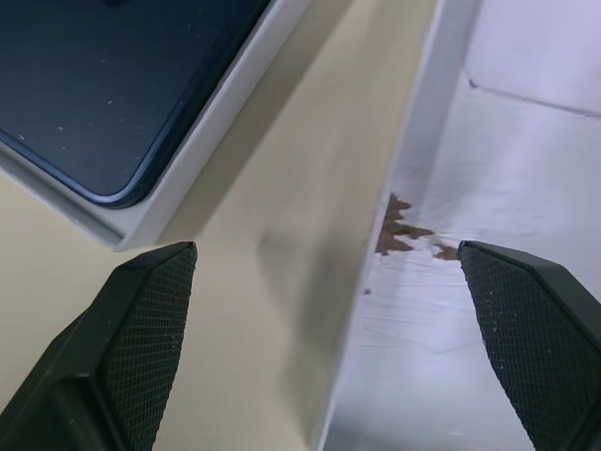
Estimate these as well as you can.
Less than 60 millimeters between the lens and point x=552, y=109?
No.
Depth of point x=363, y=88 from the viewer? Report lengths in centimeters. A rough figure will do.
~14 centimeters.
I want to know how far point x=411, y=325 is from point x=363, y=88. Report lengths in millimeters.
~85 millimeters.
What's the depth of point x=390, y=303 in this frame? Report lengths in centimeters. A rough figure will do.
~14 centimeters.
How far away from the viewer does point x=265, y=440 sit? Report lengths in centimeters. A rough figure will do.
~13 centimeters.
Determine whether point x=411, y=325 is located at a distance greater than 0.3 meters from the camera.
No.
